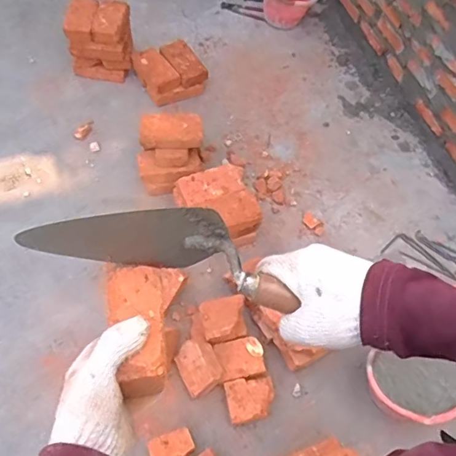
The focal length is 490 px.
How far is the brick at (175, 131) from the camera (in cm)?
157.4
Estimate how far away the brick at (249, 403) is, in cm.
128.2
